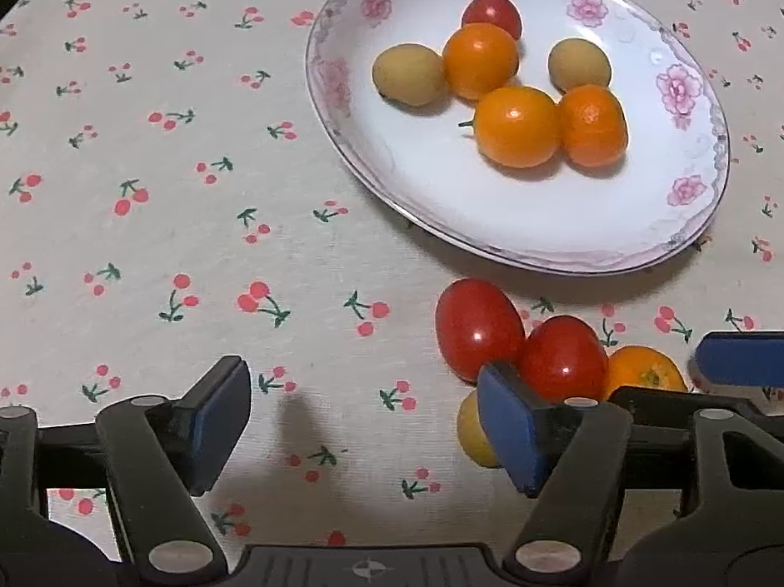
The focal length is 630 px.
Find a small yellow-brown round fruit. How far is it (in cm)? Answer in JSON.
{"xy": [409, 71], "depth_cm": 24.4}
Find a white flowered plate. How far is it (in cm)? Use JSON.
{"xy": [557, 217], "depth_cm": 24.1}
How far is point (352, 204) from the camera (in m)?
0.240
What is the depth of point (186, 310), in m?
0.210
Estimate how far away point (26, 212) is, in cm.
21.9
